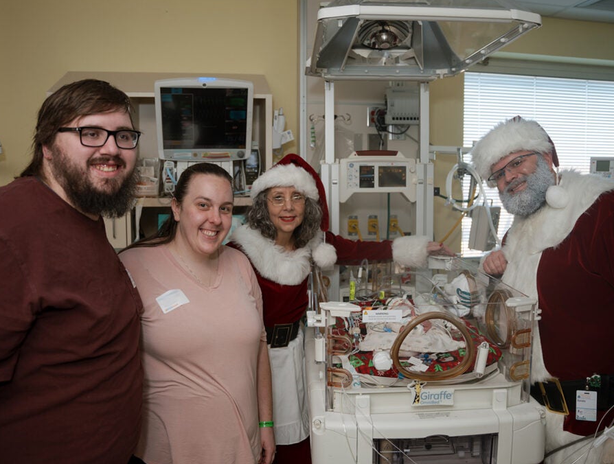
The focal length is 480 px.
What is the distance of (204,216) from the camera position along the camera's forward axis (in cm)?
147

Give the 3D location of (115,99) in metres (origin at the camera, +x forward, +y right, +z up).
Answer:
(1.12, -0.45, 0.31)

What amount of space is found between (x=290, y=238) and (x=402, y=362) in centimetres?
84

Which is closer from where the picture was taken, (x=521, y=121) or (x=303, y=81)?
(x=521, y=121)

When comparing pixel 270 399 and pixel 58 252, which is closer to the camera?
pixel 58 252

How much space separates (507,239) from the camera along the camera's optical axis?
188 centimetres

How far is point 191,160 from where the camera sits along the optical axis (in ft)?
9.35

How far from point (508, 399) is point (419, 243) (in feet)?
2.97

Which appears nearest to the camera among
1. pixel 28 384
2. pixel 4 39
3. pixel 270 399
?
pixel 28 384

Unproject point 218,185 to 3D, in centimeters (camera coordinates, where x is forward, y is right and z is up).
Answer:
(151, -28, 15)

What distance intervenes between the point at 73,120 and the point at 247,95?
1.82 metres

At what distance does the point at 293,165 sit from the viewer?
212cm

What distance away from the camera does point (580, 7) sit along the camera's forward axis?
3.40 meters

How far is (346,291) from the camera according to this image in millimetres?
2161

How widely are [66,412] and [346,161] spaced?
1796mm

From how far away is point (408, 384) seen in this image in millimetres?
1320

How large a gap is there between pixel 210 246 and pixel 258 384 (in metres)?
0.52

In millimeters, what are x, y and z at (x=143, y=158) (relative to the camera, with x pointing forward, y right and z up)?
(3089, -1053, 478)

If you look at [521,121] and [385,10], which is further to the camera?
[521,121]

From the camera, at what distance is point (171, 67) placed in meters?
3.18

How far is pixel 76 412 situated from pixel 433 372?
2.95 feet

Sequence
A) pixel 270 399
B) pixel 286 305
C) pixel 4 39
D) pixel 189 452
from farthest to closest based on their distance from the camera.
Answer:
1. pixel 4 39
2. pixel 286 305
3. pixel 270 399
4. pixel 189 452

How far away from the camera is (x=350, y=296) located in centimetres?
209
